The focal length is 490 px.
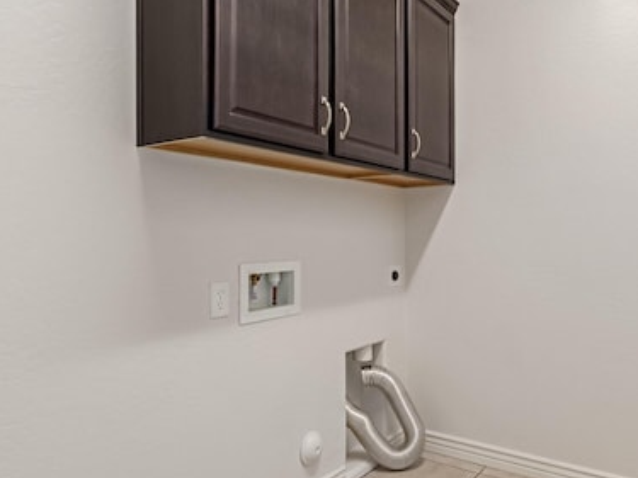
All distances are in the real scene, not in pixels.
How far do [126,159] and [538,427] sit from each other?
6.68 feet

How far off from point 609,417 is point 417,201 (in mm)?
1322

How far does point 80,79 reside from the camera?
1.33 meters

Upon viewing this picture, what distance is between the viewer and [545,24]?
209 centimetres

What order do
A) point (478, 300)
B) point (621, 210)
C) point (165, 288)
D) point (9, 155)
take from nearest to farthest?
1. point (9, 155)
2. point (165, 288)
3. point (621, 210)
4. point (478, 300)

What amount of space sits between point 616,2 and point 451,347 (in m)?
1.74

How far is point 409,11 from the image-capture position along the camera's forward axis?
1.99 meters

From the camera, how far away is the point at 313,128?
1.55m

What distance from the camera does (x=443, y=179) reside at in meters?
2.29

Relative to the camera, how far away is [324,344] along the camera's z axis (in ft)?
6.85

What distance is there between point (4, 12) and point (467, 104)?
1885 millimetres

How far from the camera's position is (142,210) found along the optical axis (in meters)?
1.47

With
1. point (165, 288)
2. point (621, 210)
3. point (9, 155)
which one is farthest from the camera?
point (621, 210)

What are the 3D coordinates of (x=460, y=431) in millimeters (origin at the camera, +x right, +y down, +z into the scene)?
(719, 964, 2429)

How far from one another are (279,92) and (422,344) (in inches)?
64.2

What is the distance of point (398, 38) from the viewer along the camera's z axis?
6.34 feet

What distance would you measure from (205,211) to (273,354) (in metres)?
0.60

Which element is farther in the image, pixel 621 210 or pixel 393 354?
pixel 393 354

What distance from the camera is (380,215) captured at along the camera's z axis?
2423 millimetres

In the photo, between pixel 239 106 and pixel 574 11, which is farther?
pixel 574 11

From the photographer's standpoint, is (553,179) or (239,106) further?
(553,179)

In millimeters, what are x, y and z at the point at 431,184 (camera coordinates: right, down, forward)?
(572, -276, 2392)

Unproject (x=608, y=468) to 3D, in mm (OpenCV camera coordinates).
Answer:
(1238, 978, 2005)
